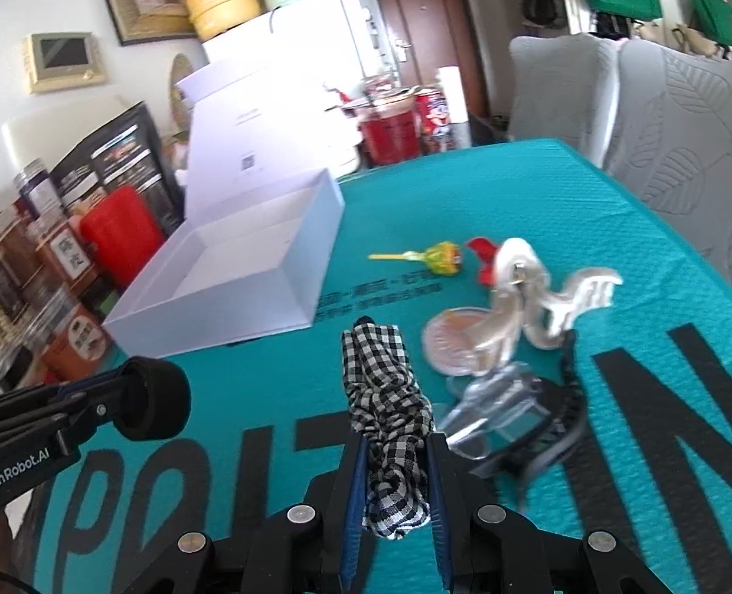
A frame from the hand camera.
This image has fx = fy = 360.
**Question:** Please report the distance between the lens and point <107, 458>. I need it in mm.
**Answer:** 236

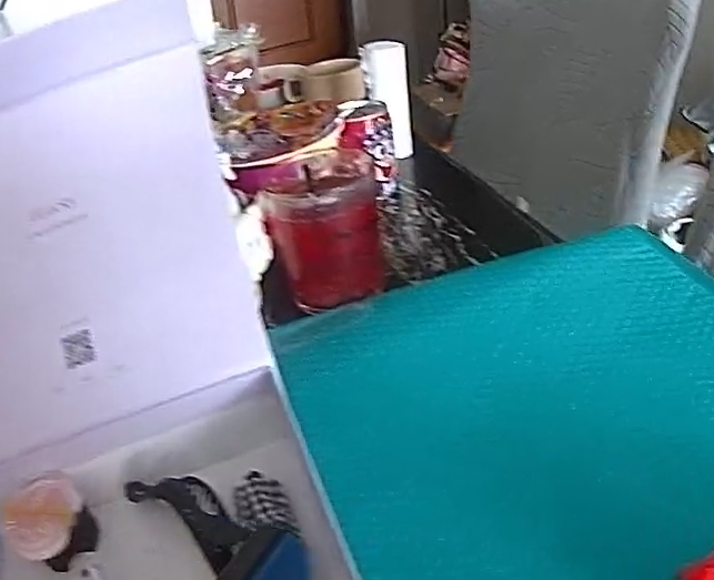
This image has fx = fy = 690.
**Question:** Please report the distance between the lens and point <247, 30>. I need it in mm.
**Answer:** 842

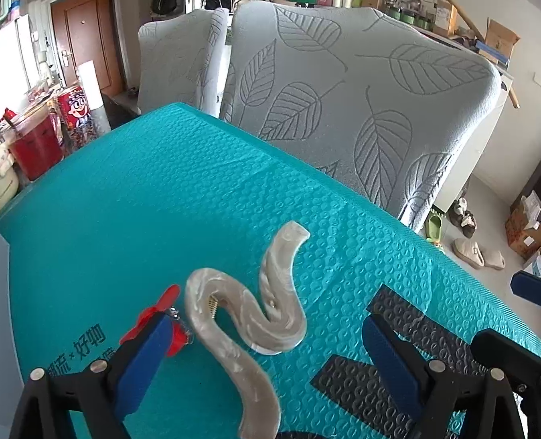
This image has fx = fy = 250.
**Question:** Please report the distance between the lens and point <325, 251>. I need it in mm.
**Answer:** 176

